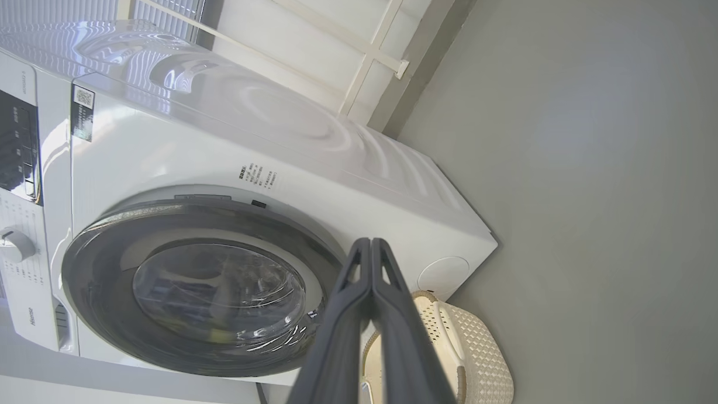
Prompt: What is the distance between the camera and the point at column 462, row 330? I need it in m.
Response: 0.430 m

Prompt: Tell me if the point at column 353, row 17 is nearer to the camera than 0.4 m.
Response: No

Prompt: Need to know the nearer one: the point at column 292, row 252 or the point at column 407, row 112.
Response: The point at column 292, row 252

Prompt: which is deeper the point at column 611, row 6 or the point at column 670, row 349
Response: The point at column 611, row 6

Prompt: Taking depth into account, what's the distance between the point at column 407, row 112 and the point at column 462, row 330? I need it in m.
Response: 0.884 m

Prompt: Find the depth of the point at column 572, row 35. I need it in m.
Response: 0.549 m

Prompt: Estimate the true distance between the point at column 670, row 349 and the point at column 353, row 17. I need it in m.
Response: 1.180 m

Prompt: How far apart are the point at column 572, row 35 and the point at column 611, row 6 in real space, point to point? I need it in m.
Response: 0.073 m

